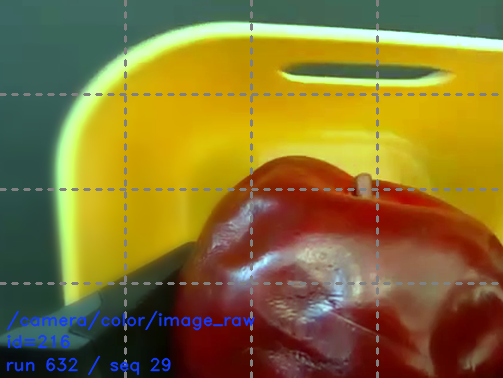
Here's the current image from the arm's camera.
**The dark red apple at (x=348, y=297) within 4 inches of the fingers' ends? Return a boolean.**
True

